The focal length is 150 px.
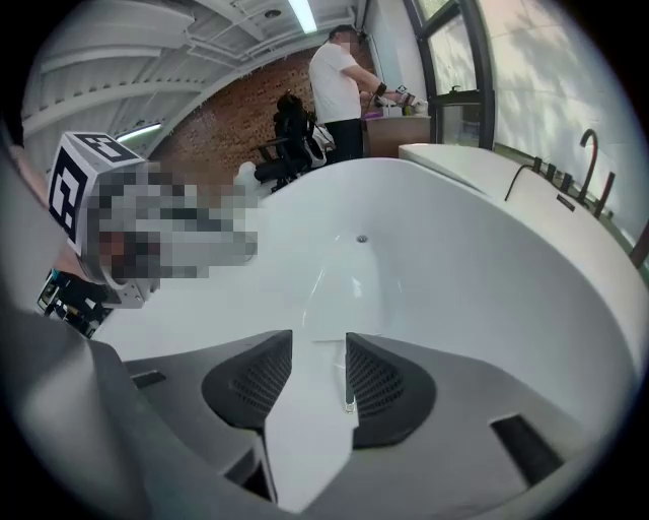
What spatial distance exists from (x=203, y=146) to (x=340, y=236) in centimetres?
415.4

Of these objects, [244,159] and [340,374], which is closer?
[340,374]

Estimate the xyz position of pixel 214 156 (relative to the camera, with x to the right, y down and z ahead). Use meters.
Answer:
(-2.528, -2.386, 2.710)

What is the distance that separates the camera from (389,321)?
497 millimetres

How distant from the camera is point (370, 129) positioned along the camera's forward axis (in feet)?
2.594

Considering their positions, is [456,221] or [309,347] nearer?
[456,221]

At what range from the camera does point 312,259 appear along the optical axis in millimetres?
710

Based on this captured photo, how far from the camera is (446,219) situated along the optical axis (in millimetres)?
336

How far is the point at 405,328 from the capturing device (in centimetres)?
45.2

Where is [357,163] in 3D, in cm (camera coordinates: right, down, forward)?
(18.9, -53.7, 75.8)

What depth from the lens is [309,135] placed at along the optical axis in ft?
3.890

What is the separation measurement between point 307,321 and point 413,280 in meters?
0.407

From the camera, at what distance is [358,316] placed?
1.759 ft

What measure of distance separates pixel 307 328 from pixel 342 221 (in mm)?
597

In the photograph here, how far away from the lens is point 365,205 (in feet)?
2.723

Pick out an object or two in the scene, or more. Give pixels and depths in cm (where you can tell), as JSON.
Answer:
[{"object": "thin handle", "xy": [350, 394]}, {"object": "tub drain", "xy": [362, 240], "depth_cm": 83.2}]

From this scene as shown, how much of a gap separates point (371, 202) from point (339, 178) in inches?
8.90

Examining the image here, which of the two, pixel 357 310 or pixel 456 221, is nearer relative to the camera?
pixel 456 221
